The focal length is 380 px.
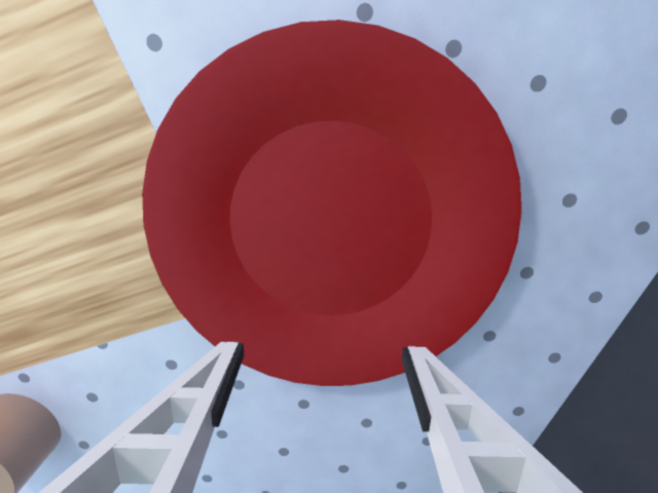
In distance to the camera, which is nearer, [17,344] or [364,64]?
[364,64]

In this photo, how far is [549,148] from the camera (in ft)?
0.675

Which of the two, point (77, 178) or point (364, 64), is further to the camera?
point (77, 178)

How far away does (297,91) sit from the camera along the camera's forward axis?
18.9 cm

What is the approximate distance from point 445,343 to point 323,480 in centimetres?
15.8

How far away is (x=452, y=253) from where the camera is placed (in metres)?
0.217

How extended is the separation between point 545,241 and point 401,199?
9.2cm

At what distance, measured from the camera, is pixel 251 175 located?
0.210 metres

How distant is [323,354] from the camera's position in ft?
0.784

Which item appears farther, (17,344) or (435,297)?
(17,344)

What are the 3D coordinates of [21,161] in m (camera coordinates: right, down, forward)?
(-0.175, -0.048, 0.214)

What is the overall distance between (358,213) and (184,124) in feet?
0.337

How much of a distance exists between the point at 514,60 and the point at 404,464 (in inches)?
11.03

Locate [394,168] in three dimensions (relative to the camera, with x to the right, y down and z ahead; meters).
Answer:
(0.036, -0.043, 0.207)

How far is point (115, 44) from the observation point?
19.3 centimetres

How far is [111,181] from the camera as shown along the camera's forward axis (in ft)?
0.711

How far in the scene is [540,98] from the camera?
7.76 inches
